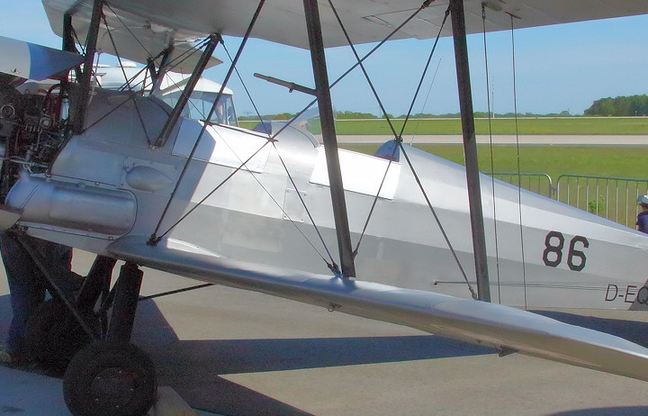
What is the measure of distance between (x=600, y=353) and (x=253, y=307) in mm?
5608

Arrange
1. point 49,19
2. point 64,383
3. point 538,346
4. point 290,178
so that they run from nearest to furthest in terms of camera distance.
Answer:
point 538,346 → point 64,383 → point 290,178 → point 49,19

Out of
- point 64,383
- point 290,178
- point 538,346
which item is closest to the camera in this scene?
point 538,346

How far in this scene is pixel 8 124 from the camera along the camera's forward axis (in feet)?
17.2

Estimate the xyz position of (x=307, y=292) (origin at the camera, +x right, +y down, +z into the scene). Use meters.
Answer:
(-0.08, 0.42, 4.13)

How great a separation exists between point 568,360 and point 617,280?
3.11 m

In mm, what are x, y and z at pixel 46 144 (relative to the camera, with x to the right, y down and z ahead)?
(-1779, -407, 5285)

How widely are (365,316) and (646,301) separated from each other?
3.31 meters

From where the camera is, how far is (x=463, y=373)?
6.05 meters

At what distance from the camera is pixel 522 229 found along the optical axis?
608 centimetres

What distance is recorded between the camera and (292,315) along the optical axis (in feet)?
26.5

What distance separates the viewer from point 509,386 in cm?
568

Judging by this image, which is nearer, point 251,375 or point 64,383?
point 64,383

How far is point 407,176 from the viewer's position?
19.2ft

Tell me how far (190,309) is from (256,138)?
3.09m

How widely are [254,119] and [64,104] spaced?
1.68 metres

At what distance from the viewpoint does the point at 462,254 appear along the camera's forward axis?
586cm

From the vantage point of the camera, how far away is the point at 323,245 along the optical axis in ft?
18.4

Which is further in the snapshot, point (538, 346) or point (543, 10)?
point (543, 10)

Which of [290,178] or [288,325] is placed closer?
[290,178]

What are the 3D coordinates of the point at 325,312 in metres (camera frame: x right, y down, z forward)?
(0.01, 1.03, 8.23)

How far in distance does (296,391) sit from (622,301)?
264cm

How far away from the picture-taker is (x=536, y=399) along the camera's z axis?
5399 mm
